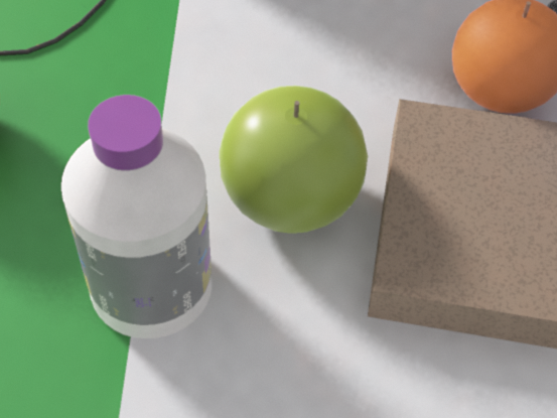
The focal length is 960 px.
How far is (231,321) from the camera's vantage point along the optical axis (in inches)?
19.46

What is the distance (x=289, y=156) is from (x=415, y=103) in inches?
4.27

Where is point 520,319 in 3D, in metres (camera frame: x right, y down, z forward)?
(0.118, 0.054, 0.473)

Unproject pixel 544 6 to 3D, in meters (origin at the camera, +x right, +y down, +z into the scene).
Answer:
(0.151, -0.115, 0.546)

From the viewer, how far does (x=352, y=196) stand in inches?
19.44

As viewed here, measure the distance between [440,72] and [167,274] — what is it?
0.244 metres

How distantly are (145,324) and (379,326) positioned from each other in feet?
0.391

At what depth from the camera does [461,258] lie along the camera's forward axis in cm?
48.8

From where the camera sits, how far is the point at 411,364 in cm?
48.4

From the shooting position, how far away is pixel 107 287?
0.451m

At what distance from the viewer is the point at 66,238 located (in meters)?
0.522

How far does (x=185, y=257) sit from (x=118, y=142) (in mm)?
74

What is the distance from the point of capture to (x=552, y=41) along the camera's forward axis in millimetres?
532

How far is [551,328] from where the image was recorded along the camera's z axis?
474 millimetres
